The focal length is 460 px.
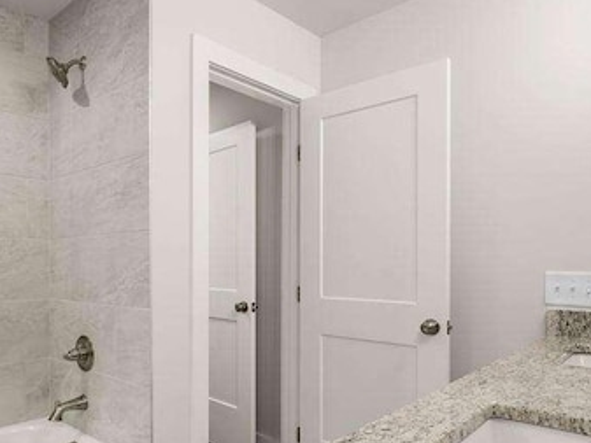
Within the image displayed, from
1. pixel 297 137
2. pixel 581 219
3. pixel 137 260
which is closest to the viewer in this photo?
pixel 137 260

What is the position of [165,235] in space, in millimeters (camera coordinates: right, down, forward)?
(-511, 55, 1749)

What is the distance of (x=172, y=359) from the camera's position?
174cm

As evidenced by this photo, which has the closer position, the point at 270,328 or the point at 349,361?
the point at 349,361

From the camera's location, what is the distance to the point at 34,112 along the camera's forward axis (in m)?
2.13

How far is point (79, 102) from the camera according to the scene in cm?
203

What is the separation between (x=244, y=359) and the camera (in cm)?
273

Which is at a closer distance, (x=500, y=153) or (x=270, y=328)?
(x=500, y=153)

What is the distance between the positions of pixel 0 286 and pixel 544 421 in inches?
80.8

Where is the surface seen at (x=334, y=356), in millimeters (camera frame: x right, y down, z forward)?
(169, 663, 2307)

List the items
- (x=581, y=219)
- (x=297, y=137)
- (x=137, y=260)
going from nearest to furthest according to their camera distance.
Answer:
(x=137, y=260)
(x=581, y=219)
(x=297, y=137)

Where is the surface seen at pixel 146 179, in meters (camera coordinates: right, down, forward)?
(-0.57, -0.16, 1.72)

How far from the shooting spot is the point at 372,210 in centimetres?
224

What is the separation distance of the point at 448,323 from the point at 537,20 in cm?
126

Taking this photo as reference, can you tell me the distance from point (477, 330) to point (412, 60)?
50.7 inches

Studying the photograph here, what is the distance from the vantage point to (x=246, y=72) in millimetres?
2172

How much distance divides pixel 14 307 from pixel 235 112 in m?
1.79

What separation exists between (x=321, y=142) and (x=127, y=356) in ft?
4.57

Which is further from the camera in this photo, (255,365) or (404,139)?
(255,365)

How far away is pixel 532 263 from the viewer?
6.93ft

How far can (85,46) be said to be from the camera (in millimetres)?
2040

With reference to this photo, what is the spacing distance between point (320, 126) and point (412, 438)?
1850mm

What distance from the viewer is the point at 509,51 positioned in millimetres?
2232
